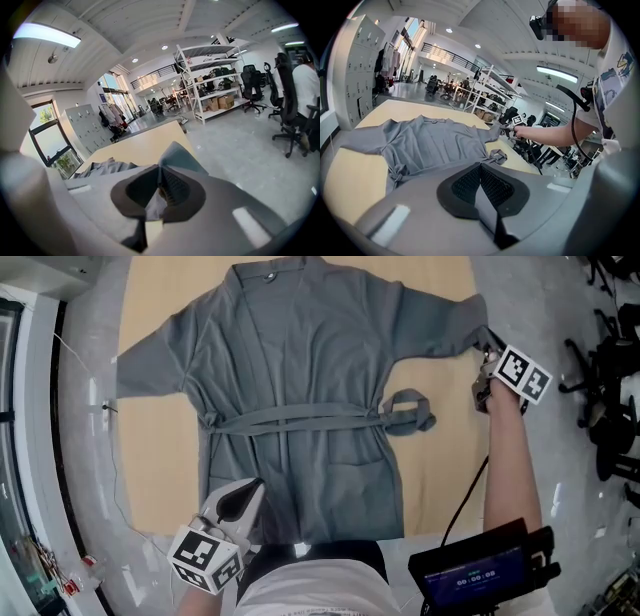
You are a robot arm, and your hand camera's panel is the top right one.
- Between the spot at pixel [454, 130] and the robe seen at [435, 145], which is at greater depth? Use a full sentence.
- Of the two, the spot at pixel [454, 130] and the robe seen at [435, 145], the farther is the spot at pixel [454, 130].
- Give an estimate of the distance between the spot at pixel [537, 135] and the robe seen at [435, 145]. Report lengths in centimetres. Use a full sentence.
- The vector from the spot at pixel [537, 135] to the robe seen at [435, 145] has a length of 50.9 centimeters.
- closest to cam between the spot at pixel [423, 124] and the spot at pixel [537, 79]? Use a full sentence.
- Checking the spot at pixel [423, 124] against the spot at pixel [537, 79], the one with less depth is the spot at pixel [423, 124].
